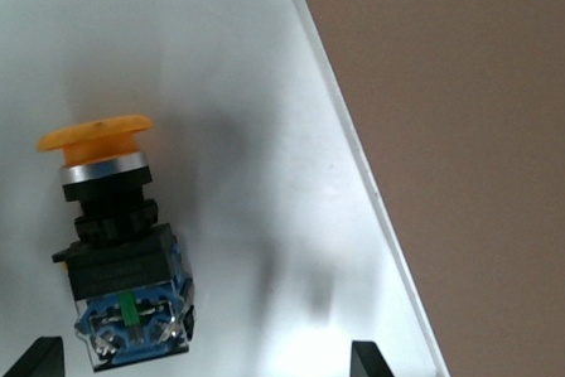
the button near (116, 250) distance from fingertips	4.7cm
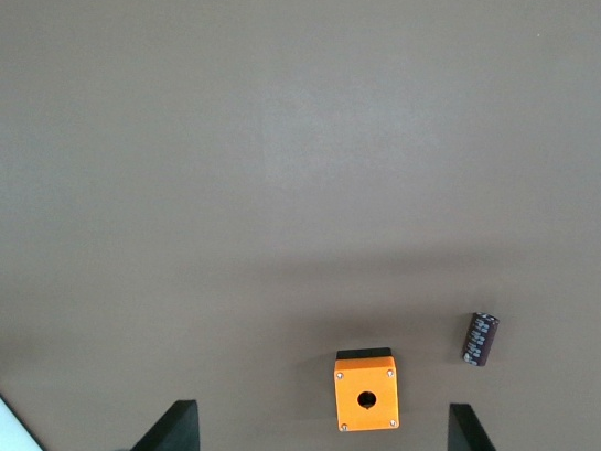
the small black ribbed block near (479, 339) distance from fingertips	40.1cm
